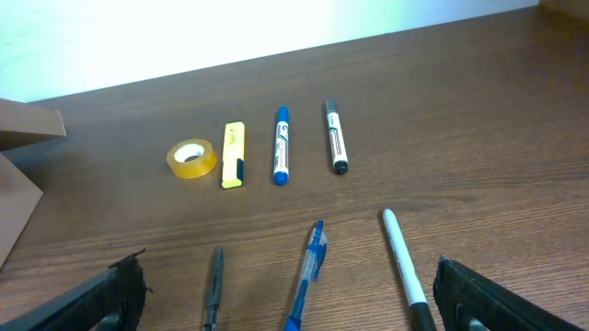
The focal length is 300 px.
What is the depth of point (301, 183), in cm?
32.2
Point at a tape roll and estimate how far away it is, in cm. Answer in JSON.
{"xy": [193, 147], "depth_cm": 36.9}
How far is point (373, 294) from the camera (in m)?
0.225
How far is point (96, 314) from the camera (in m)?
0.071
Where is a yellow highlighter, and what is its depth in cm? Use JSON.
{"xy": [232, 180], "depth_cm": 32.2}
